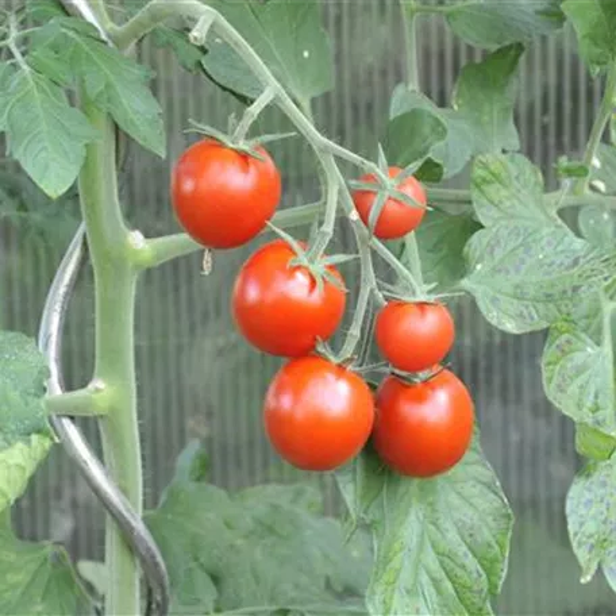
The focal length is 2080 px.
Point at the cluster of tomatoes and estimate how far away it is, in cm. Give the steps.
Pixel: (315, 311)
Edge pixels: (196, 143), (437, 473)
Size in pixels = √((437 − 196)² + (473 − 143)²) = 409 px
Actual size ≈ 18.4 cm
Depth = focal length × actual size ÷ size in pixels = 2080 × 18.4 ÷ 409 = 93.6 cm
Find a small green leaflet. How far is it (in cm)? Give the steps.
Pixel: (524, 250)
Edge pixels: (492, 156), (549, 324)
Size in pixels = √((549 − 492)² + (324 − 156)²) = 177 px
Actual size ≈ 8.6 cm
Depth = focal length × actual size ÷ size in pixels = 2080 × 8.6 ÷ 177 = 101.1 cm
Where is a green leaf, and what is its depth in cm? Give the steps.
Pixel: (254, 547)
Edge pixels: (146, 520), (365, 574)
Size in pixels = √((365 − 146)² + (574 − 520)²) = 226 px
Actual size ≈ 13.9 cm
Depth = focal length × actual size ÷ size in pixels = 2080 × 13.9 ÷ 226 = 127.9 cm
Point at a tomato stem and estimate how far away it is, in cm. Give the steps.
Pixel: (253, 114)
Edge pixels: (234, 141), (272, 88)
Size in pixels = √((272 − 234)² + (141 − 88)²) = 65 px
Actual size ≈ 2.9 cm
Depth = focal length × actual size ÷ size in pixels = 2080 × 2.9 ÷ 65 = 92.8 cm
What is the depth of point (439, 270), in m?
1.120
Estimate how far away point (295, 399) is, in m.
0.945
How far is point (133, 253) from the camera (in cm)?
103.3
